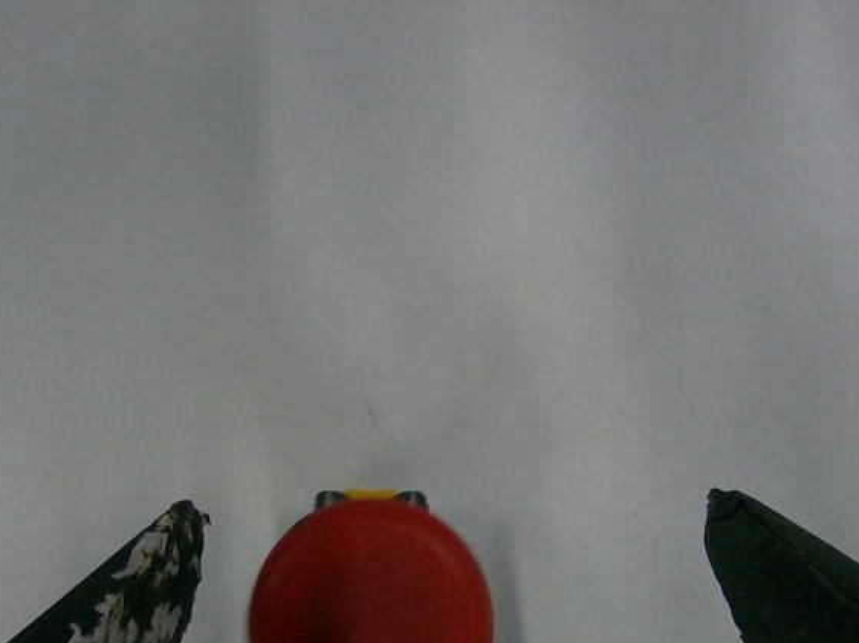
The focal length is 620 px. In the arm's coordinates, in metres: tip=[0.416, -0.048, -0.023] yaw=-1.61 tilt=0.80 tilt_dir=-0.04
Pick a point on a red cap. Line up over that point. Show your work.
Red cap: at (370, 616)
Where the gripper would land: (459, 519)
Gap right in the picture ≈ -0.014 m
Gap up in the picture ≈ -0.016 m
Picture right, in the arm's axes = (cos(yaw), sin(yaw)) = (cos(-1.61), sin(-1.61)) = (-0.039, -0.999)
Picture up, in the arm's axes = (-sin(yaw), cos(yaw)) = (0.999, -0.039)
Move = gap right × picture right + gap up × picture up = -0.014 × (-0.039, -0.999) + (-0.016) × (0.999, -0.039) = (-0.015, 0.015) m
New position = tip + move = (0.416, -0.048) + (-0.015, 0.015) = (0.401, -0.033) m
Distance to move = √((-0.015)² + 0.015²) = 0.021 m
Already lined up (within 0.02 m)? 0.021 ≥ 0.02, so no
